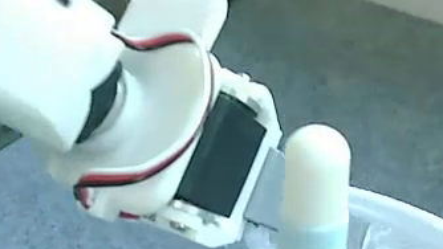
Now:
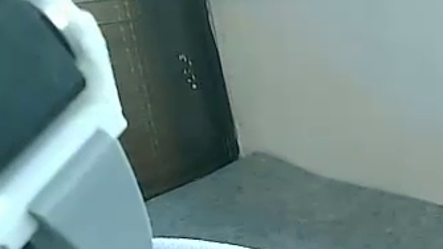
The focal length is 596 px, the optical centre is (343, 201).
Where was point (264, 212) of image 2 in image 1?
[306, 42]
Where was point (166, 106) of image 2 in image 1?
out of view
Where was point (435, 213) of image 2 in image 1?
out of view
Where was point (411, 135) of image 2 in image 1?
out of view
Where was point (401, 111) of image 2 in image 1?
out of view
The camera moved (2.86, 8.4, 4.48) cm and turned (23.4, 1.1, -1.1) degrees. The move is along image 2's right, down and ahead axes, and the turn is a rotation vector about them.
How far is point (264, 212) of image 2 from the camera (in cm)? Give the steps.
In image 1: (306, 42)
Lens distortion: small
Corrected for the turn = (306, 42) rotated by (-23.4, -1.1, 1.1) degrees = (296, 289)
Shift in y = 289 - 212 = 77 px
Pixels from centre = 289 - 201 = 88 px
Depth = (focal length × move down - pixels from centre × move ahead) / shift = (596 × 8.4 - 88 × 4.48) / 77 = (5006.4 - 394.24) / 77 = 4612.16 / 77 = 59.9 cm
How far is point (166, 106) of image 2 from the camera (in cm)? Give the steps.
In image 1: out of view, so can't triangulate
Depth ≈ 70.7 cm
